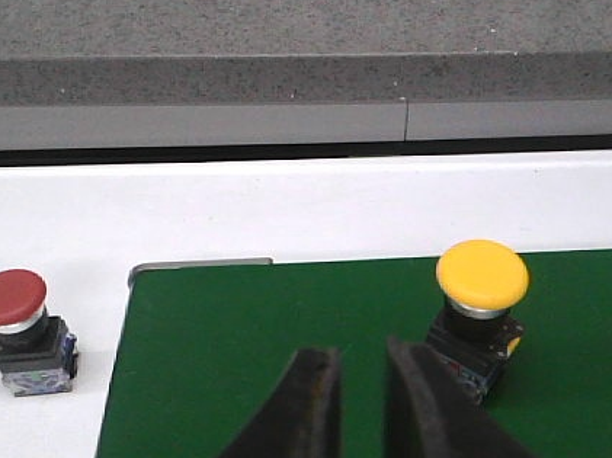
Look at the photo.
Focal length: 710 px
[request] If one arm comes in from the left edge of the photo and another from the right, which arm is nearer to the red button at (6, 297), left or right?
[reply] left
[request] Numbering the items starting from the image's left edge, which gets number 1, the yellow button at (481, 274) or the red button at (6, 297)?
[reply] the red button
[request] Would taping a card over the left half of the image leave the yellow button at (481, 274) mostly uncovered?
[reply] yes
